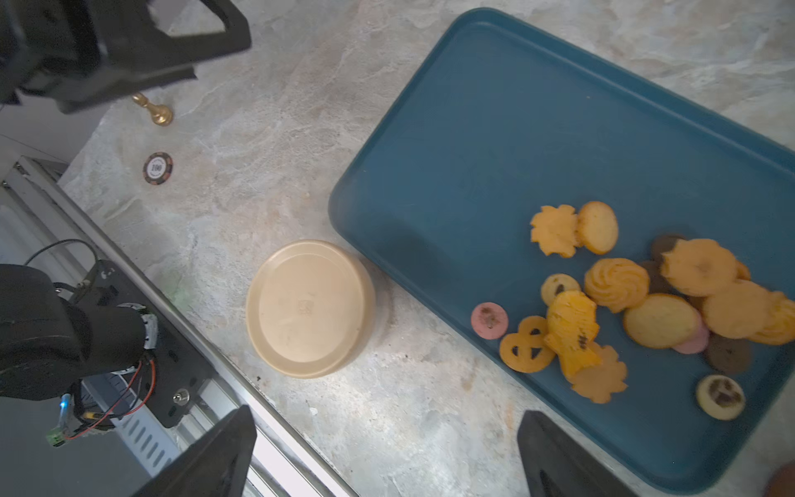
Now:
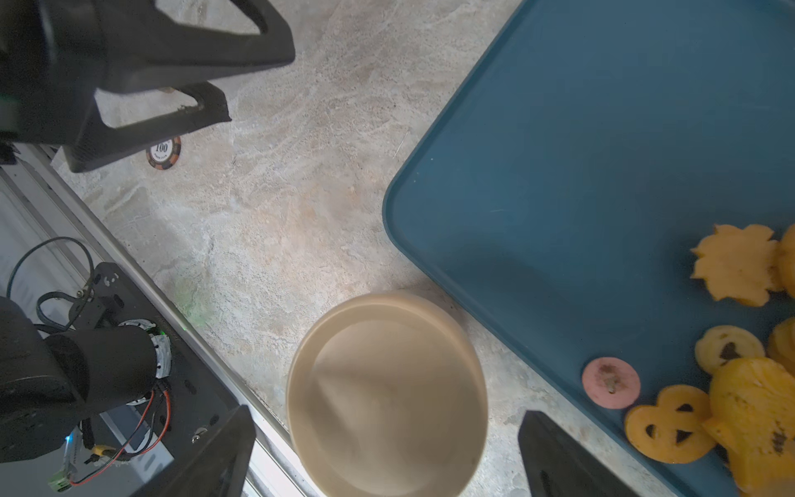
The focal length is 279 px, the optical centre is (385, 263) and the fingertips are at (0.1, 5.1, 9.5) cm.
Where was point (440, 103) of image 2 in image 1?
[370, 131]
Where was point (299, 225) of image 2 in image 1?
[266, 223]
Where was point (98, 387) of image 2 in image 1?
[97, 353]
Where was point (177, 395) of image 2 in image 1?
[162, 364]
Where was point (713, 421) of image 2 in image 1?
[547, 335]
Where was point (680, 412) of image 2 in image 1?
[532, 335]
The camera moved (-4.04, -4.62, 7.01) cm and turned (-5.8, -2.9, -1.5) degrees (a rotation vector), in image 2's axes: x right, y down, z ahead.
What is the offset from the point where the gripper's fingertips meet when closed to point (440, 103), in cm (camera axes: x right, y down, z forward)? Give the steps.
Match in image 1: (370, 131)
Lens distortion: small
With the camera's turn undone = (370, 131) rotated by (5.8, 2.9, 1.5) degrees = (388, 95)
Parallax in x = 388 − 440 = -52 px
Pixels from centre = 388 − 385 = 3 px
Depth = (focal length × move right − pixels from centre × move ahead) ÷ parallax = (279 × (-4.04) − 3 × 7.01) ÷ (-52) = (-1127.16 − 21.03) ÷ (-52) = -1148.19 ÷ (-52) = 22.1 cm
Right of the camera ≈ 4.4 cm
Down from the camera ≈ -11.8 cm
From the fingertips = (right, down, depth) − fingertips = (4.4, -11.8, 22.1) − (0.1, 5.1, 9.5) = (4.3, -16.9, 12.6) cm
Between the fingers? no
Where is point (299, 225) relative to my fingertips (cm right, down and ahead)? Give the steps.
Match in image 1: (266, 223)
Lens distortion: small
With the camera's turn undone = (266, 223) rotated by (5.8, 2.9, 1.5) degrees = (282, 192)
Parallax in y = 192 − 225 = -33 px
Pixels from centre = 192 − 263 = -71 px
Depth = (focal length × move down − pixels from centre × move ahead) ÷ parallax = (279 × (-4.62) − (-71) × 7.01) ÷ (-33) = (-1288.98 − (-497.71)) ÷ (-33) = -791.27 ÷ (-33) = 24.0 cm
Right of the camera ≈ -7.4 cm
Down from the camera ≈ -3.1 cm
From the fingertips = (right, down, depth) − fingertips = (-7.4, -3.1, 24.0) − (0.1, 5.1, 9.5) = (-7.5, -8.2, 14.5) cm
Between the fingers? no
